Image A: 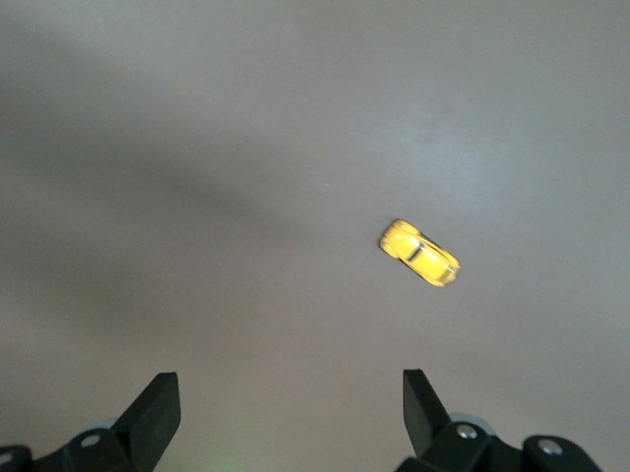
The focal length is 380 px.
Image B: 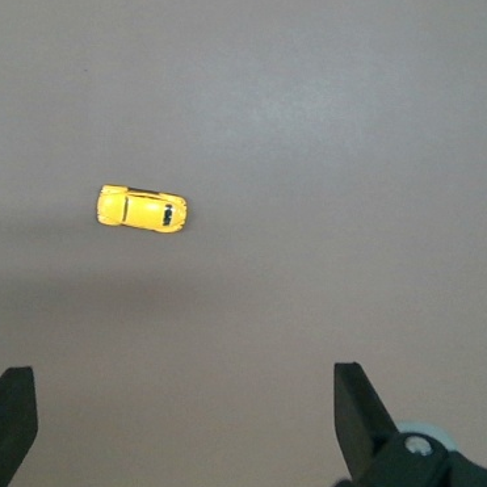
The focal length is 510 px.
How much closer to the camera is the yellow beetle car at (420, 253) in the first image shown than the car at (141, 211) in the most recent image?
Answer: 10.8 centimetres
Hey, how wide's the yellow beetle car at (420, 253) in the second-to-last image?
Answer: 4.5 centimetres
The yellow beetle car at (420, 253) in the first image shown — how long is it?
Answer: 11.3 centimetres
